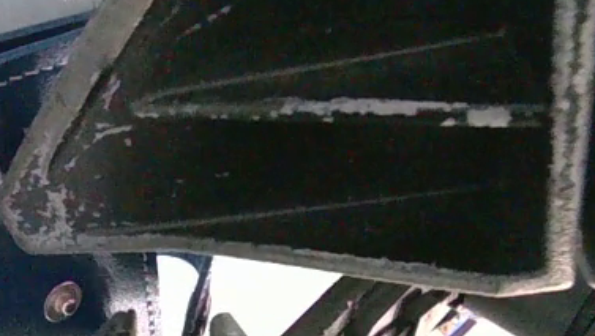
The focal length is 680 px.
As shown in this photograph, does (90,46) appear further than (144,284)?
No

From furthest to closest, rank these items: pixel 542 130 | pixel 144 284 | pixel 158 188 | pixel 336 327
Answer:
pixel 336 327 > pixel 144 284 > pixel 158 188 > pixel 542 130

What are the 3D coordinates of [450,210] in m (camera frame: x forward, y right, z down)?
(0.091, 0.019, 0.006)

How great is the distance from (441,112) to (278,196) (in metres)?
0.028

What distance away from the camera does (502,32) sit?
8.1cm

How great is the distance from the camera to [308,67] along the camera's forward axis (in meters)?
0.085

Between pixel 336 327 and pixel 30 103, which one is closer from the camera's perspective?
pixel 30 103

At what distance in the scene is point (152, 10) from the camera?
0.080m

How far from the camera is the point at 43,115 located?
89 mm

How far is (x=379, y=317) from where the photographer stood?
30.5 centimetres

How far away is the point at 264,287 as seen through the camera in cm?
23.2

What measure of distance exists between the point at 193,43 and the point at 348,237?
32mm

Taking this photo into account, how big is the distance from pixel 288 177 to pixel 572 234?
35 millimetres

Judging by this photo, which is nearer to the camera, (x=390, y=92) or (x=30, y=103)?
(x=390, y=92)

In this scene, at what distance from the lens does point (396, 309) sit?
1.051 ft

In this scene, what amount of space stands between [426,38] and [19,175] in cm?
5.8

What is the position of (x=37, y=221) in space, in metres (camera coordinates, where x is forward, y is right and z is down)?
(0.099, -0.040, 0.008)

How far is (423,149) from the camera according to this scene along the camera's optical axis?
0.090 m

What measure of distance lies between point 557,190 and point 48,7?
0.089m

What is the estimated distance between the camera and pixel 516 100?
74mm

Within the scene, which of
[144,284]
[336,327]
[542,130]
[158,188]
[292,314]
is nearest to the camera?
[542,130]

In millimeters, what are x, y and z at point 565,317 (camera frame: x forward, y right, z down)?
(320, 117, 68)
